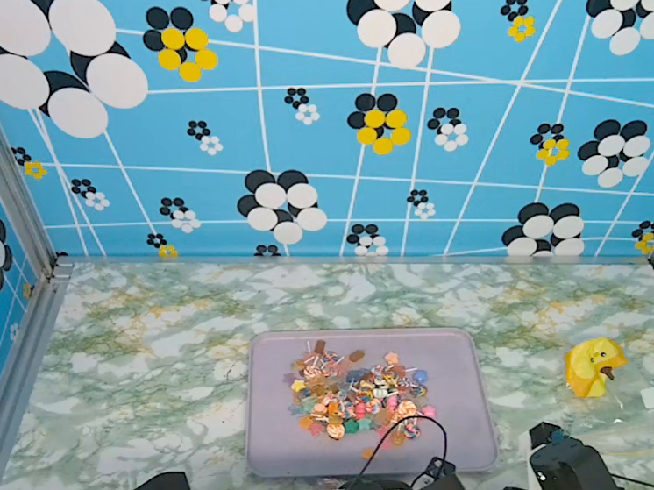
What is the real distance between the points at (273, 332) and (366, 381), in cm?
20.0
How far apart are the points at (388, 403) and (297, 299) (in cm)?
27.8
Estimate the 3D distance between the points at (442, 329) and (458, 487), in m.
0.502
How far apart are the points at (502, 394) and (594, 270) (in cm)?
36.0
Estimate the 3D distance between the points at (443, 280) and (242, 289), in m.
0.373
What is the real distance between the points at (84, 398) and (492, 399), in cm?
65.6
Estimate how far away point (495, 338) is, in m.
1.117
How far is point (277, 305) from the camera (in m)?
1.164
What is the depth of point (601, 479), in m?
0.628
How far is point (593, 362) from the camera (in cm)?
101.1
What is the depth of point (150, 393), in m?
1.047
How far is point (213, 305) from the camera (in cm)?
116.7
